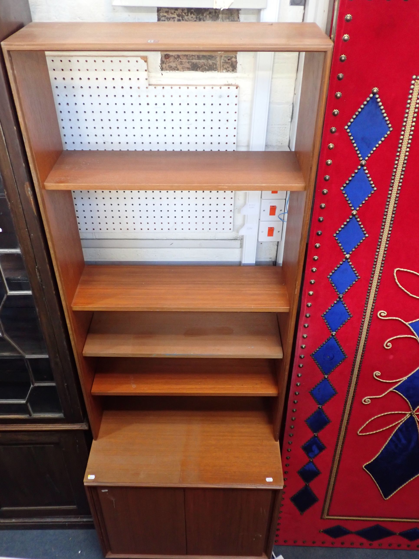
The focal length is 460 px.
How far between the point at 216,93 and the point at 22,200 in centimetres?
85

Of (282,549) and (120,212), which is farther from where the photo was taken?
(282,549)

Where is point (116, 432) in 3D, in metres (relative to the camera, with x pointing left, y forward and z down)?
(0.46, 2.30, 0.76)

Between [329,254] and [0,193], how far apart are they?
1.23 metres

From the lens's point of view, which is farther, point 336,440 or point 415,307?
point 336,440

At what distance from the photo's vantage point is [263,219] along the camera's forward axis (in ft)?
6.87

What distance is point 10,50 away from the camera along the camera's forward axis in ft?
4.48

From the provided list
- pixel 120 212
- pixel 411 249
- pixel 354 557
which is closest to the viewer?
pixel 411 249

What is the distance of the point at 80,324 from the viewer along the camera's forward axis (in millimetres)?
2027

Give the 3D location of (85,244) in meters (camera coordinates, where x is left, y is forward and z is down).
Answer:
(0.58, 2.16, -0.16)

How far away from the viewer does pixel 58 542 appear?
267cm

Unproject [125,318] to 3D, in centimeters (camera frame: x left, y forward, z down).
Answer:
(40, 221, 19)

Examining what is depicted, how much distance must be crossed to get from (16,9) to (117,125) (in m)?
0.52

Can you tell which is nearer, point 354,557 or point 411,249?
point 411,249

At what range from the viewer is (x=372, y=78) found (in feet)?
4.82

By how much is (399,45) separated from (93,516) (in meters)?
2.35

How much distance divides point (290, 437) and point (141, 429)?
2.43ft

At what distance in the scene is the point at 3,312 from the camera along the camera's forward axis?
75.2 inches

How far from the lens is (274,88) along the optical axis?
183 cm

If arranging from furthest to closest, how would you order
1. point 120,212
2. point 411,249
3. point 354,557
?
point 354,557 > point 120,212 > point 411,249

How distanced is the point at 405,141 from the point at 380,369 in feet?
3.28

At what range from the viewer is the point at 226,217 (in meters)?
2.11

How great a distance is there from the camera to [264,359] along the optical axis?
7.48ft
